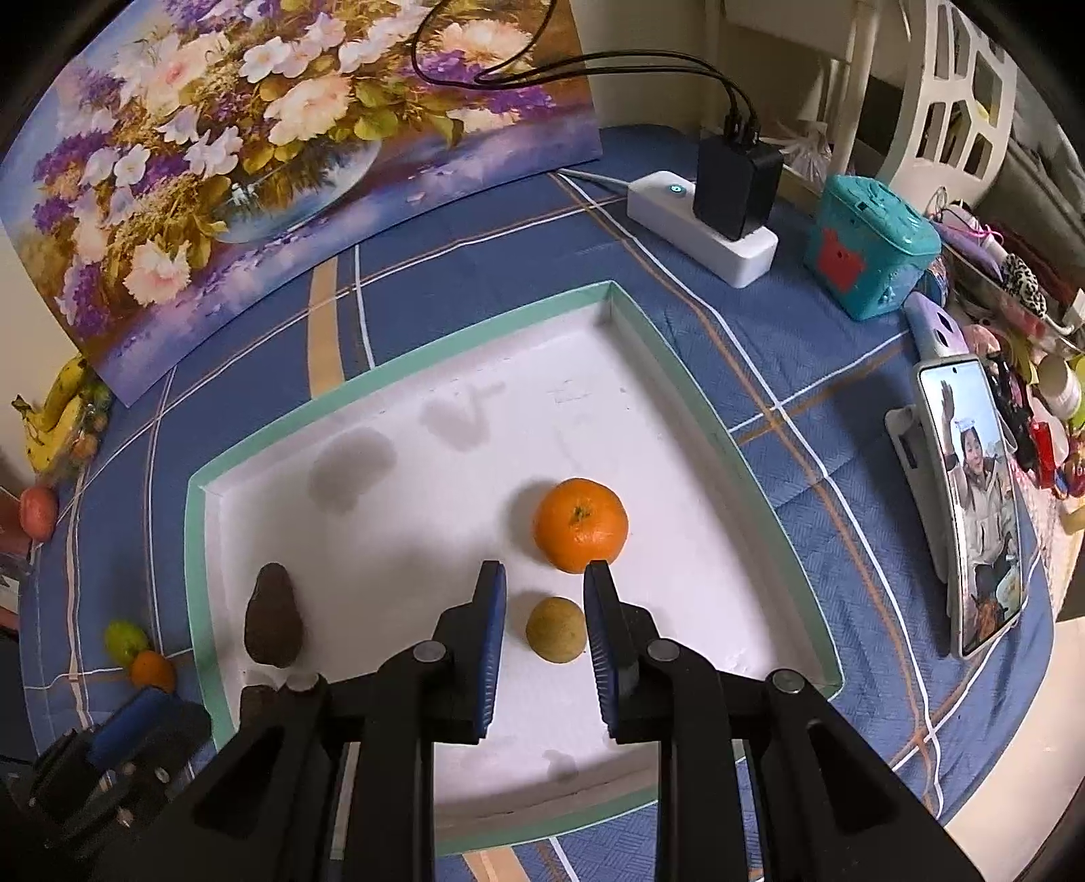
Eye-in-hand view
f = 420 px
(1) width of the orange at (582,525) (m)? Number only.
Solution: 0.036
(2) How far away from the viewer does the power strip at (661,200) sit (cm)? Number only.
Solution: 24.7
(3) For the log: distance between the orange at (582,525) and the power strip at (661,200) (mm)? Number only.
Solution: 243
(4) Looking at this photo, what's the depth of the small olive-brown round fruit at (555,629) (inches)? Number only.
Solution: 5.9
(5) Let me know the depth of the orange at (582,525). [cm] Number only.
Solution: 15.5
